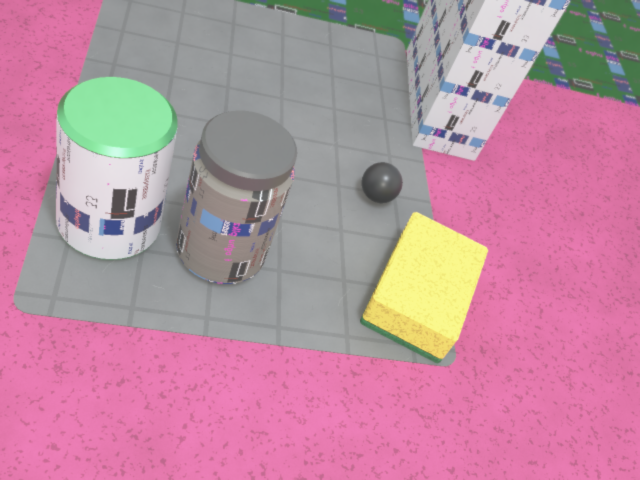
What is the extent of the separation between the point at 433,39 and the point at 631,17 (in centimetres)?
242.6

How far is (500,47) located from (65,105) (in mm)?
356

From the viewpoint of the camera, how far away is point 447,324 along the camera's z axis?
52.3 centimetres

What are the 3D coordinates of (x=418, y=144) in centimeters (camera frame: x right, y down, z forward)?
(9.4, -9.1, 69.7)

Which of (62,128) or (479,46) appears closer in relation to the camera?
(62,128)

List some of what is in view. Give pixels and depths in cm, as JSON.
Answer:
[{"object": "can", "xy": [112, 166], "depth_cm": 44.8}, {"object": "ball", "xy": [382, 182], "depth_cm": 61.0}]

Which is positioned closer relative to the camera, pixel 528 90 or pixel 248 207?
pixel 248 207

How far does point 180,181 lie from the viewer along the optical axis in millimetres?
589

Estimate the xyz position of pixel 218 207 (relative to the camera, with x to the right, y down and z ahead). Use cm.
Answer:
(-6.5, -2.1, 47.1)

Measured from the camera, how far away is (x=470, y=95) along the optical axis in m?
0.651

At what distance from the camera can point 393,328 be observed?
21.05 inches

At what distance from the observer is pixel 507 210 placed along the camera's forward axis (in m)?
0.678

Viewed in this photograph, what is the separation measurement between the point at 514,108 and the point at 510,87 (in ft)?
0.499

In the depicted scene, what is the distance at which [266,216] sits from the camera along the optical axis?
48.3 centimetres

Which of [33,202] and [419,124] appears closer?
[33,202]

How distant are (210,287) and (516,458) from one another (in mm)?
247

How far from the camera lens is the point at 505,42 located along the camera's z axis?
60.9cm

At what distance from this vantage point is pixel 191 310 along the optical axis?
0.514 meters
